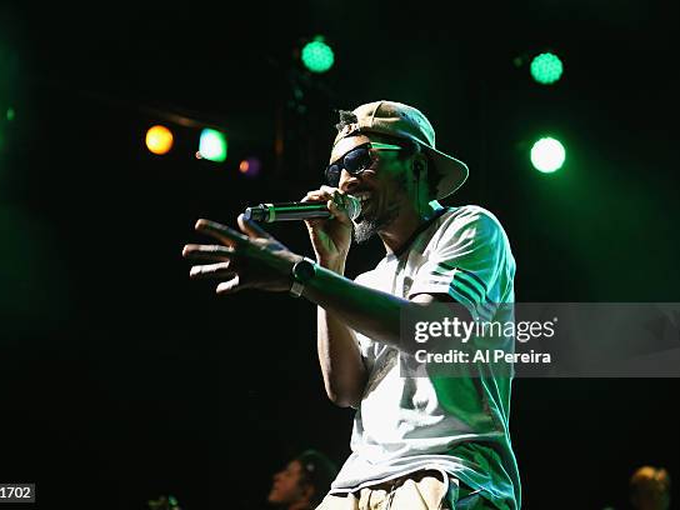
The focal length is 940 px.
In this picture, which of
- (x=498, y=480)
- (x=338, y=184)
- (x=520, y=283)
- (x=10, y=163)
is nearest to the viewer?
(x=498, y=480)

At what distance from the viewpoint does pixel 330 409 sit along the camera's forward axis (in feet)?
25.6

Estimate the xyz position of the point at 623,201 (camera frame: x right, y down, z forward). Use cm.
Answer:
(214, -40, 710)

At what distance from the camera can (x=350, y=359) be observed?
2.88 meters

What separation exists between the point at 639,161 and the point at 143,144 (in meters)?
3.58

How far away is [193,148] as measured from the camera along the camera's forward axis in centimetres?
648

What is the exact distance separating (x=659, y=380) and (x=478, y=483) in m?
5.86

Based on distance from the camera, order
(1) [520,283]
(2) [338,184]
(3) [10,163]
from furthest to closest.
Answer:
(1) [520,283] → (3) [10,163] → (2) [338,184]

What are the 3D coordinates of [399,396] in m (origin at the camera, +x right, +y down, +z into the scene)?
(0.16, 0.39, 2.56)

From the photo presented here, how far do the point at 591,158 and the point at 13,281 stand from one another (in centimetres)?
435

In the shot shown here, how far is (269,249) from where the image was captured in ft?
7.73

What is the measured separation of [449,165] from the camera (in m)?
3.13

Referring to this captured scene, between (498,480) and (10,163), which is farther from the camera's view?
(10,163)

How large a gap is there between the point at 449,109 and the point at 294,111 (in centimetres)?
121

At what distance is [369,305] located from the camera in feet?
7.83

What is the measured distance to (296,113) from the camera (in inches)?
257

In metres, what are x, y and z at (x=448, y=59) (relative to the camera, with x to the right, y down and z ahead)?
(0.78, -1.42, 6.80)

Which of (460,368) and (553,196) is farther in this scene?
(553,196)

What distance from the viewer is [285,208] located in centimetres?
282

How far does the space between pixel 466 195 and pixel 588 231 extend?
1.01 metres

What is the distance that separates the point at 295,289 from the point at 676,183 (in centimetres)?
535

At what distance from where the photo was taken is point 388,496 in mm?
2443
